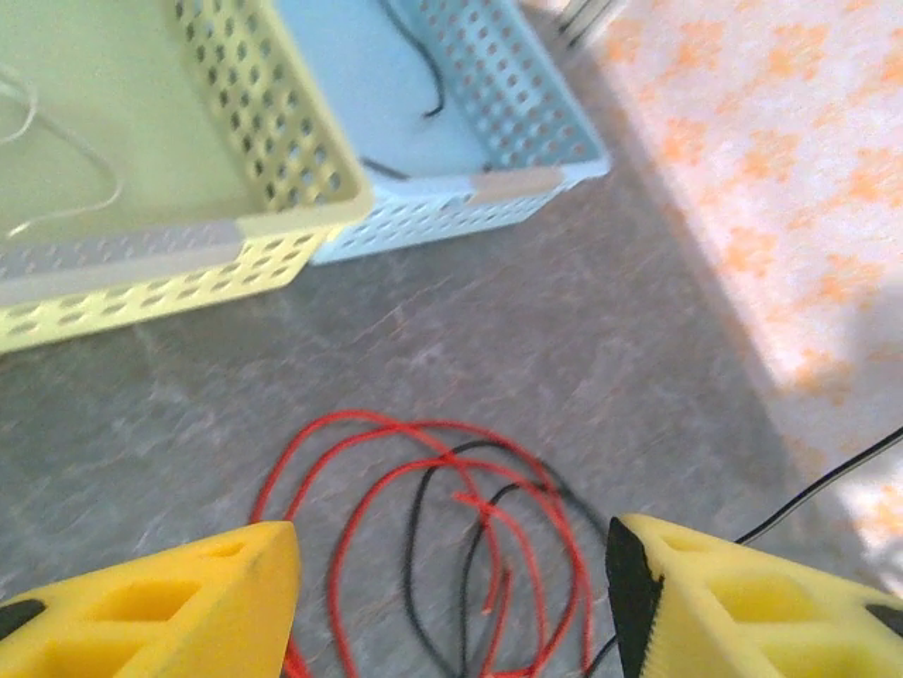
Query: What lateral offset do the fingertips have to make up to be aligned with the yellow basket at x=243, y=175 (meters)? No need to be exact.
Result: Roughly 0.11m to the left for the yellow basket at x=243, y=175.
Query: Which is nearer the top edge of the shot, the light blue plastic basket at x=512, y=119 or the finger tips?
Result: The light blue plastic basket at x=512, y=119 is nearer the top of the shot than the finger tips.
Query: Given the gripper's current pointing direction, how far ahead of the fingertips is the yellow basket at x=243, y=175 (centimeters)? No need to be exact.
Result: 23cm.
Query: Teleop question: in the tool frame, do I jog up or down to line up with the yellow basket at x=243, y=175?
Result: In the end effector's frame, the vertical direction toward the yellow basket at x=243, y=175 is up.
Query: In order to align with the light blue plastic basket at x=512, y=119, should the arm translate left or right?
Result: Right, I think.
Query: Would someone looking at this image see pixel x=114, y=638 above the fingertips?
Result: No.
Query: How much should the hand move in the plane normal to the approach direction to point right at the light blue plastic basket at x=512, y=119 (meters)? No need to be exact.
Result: To center the light blue plastic basket at x=512, y=119 on the tool axis, the gripper moves 0.04m to the right and 0.04m up.
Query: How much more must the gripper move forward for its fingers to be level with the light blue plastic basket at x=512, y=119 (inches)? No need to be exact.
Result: Close to 15in.
